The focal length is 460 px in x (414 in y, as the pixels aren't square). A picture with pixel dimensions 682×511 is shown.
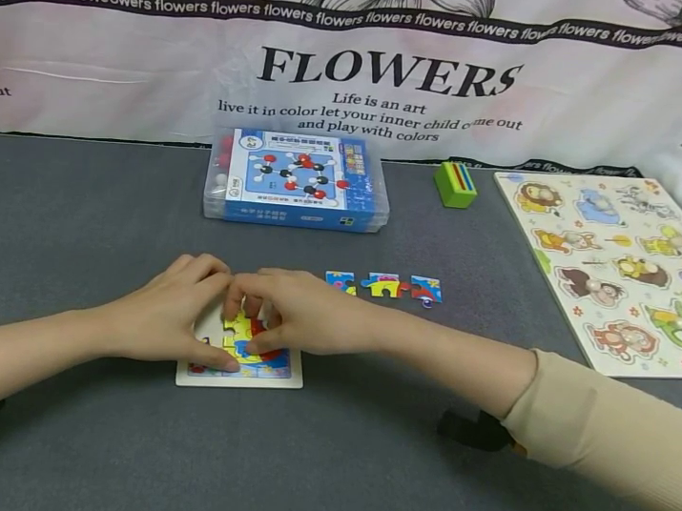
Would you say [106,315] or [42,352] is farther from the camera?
[106,315]

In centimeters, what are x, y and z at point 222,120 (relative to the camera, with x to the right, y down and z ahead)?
(-14.4, -18.4, 54.8)

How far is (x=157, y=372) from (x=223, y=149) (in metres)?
0.288

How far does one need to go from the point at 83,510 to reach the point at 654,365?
52.2 centimetres

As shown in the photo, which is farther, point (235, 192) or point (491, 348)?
point (235, 192)

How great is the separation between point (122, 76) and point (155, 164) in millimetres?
116

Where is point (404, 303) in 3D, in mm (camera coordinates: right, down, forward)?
(62, 54, 493)

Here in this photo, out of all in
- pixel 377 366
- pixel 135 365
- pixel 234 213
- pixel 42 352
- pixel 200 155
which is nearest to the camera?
pixel 42 352

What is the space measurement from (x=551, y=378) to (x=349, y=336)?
0.422 ft

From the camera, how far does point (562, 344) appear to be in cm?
50.4

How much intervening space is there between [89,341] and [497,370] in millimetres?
281

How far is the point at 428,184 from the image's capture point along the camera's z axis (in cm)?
61.4

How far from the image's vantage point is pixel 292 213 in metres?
0.503

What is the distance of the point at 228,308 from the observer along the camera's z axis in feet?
1.345

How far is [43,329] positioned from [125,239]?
18.3cm

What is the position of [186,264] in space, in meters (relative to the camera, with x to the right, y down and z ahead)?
(-0.140, 0.009, 0.405)

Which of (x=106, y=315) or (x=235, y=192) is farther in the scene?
(x=235, y=192)

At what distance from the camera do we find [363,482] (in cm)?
37.6

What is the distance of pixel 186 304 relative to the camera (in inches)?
14.45

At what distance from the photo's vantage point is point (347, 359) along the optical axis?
43.4 cm

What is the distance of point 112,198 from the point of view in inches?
19.16

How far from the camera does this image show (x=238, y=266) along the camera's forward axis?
0.474m

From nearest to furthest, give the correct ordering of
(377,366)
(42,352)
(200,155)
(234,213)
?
(42,352) < (377,366) < (234,213) < (200,155)
